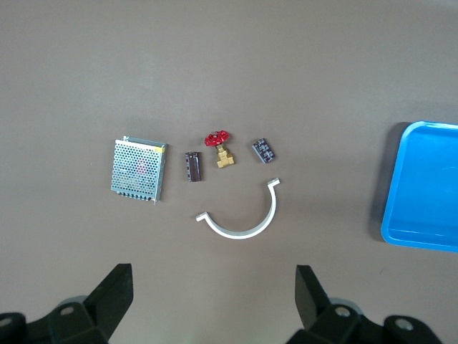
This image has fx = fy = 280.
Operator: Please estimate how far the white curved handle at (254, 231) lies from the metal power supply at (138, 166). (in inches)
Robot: 11
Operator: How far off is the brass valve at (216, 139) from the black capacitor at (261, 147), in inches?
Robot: 4
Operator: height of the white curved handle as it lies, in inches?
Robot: 1
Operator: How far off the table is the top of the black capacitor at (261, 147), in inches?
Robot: 1
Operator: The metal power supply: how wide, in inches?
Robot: 4
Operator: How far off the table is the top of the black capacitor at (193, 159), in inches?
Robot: 1
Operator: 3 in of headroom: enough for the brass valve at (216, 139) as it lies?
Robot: Yep.
